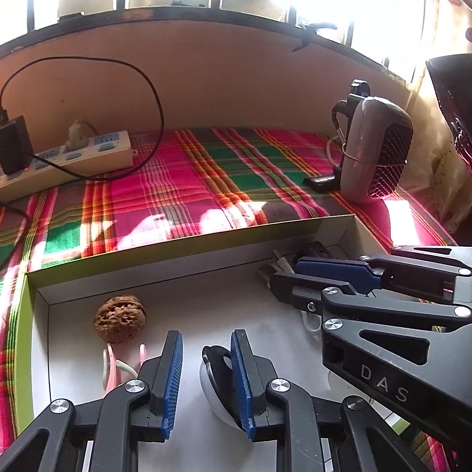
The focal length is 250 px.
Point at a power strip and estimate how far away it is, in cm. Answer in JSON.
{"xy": [109, 152], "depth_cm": 24.5}
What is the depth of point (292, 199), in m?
0.243
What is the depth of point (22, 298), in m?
0.109
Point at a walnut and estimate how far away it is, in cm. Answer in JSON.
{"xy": [120, 317], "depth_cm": 12.0}
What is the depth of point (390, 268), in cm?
10.9
